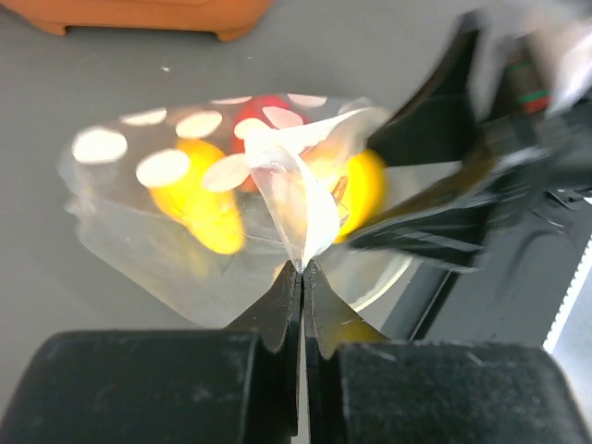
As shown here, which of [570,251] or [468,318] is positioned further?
[570,251]

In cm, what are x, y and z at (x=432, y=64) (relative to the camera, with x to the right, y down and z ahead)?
(14.5, -17.4, 39.4)

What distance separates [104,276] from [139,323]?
4.7 cm

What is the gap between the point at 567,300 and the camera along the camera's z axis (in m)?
0.38

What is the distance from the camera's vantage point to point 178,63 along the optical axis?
327mm

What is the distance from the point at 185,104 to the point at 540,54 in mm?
268

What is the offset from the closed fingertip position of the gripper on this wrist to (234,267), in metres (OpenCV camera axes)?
(-0.055, 0.018, 0.149)

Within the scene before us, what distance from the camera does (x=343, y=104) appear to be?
1.176 feet

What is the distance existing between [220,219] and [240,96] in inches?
5.93

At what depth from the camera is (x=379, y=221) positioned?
212 mm

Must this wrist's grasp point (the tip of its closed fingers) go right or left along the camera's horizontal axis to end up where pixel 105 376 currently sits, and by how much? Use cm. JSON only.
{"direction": "left", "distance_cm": 1.9}

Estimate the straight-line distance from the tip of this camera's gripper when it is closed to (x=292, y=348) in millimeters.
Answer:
73

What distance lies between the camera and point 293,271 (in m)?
0.14

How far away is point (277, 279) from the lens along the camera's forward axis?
125mm

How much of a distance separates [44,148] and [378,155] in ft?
0.87

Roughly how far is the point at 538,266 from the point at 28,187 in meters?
0.48

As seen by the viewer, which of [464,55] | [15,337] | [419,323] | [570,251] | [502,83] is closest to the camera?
[502,83]

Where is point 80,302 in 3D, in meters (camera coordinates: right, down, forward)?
(-0.172, 0.063, 0.279)

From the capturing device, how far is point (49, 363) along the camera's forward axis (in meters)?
0.03

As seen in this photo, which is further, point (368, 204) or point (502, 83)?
point (368, 204)

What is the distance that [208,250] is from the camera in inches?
11.58

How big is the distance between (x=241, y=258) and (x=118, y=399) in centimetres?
26.8

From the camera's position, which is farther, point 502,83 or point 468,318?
point 468,318

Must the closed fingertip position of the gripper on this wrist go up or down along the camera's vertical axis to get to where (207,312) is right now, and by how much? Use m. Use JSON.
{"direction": "down", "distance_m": 0.055}

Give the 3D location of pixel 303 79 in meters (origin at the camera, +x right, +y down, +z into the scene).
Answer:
(0.003, -0.141, 0.354)

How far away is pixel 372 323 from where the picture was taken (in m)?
0.34

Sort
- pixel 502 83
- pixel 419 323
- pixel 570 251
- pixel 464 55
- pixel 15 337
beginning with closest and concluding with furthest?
pixel 502 83 → pixel 464 55 → pixel 15 337 → pixel 419 323 → pixel 570 251
